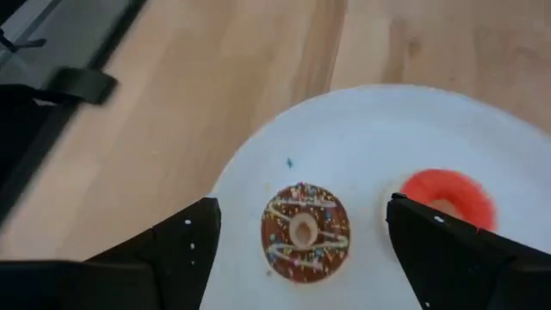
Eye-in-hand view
<question>Do you know how far the fingertips are from the white plate at [364, 134]? Reply in plain English.</question>
<answer>The white plate at [364, 134] is 6 centimeters away.</answer>
<question>Do you know how far the fingertips are from the red mini donut at [435, 184]? Reply in plain English.</question>
<answer>The red mini donut at [435, 184] is 7 centimeters away.</answer>
<question>Do you know how far the fingertips are from the brown mini donut at [305, 231]? Reply in plain English.</question>
<answer>The brown mini donut at [305, 231] is 3 centimeters away.</answer>
